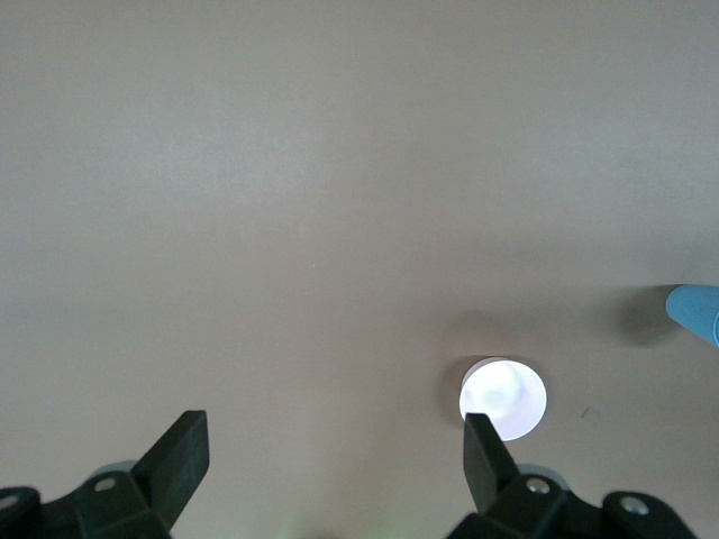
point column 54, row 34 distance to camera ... 57.0cm
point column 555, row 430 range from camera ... 65.0cm
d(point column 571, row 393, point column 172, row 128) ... 68.0cm
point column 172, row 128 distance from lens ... 58.7cm
